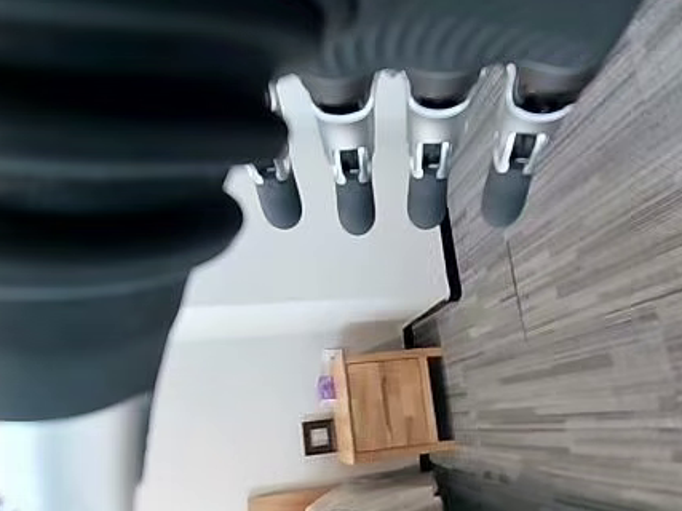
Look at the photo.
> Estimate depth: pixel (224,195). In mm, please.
I'd estimate 78 mm.
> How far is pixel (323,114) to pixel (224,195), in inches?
They're about 2.8 in apart.
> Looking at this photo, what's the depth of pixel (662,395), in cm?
About 88.3 cm.
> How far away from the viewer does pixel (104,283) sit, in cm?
Depth: 6.5 cm.
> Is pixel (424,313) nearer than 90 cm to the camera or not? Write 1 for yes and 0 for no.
0
